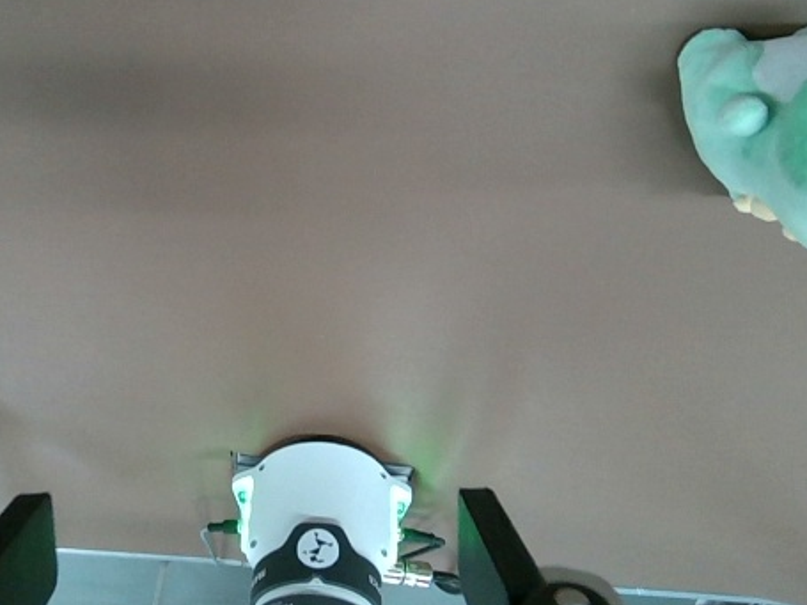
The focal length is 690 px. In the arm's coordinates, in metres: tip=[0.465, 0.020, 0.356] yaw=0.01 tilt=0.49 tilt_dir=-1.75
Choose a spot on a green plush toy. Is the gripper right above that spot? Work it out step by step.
Green plush toy: at (772, 107)
Where the gripper would land: (329, 42)
Error right in the image ≈ 0.248 m
Error up in the image ≈ -0.004 m
Image right, in the arm's axes = (cos(yaw), sin(yaw)) = (cos(0.01), sin(0.01)) = (1.000, 0.010)
Image up, in the arm's axes = (-sin(yaw), cos(yaw)) = (-0.010, 1.000)
Move = error right × image right + error up × image up = 0.248 × (1.000, 0.010) + (-0.004) × (-0.010, 1.000) = (0.248, -0.002) m
Target = tip + move = (0.465, 0.020) + (0.248, -0.002) = (0.713, 0.018) m
Length of the move = √(0.248² + (-0.002)²) = 0.248 m
Lined up (within 0.02 m)? 0.248 ≥ 0.02, so no
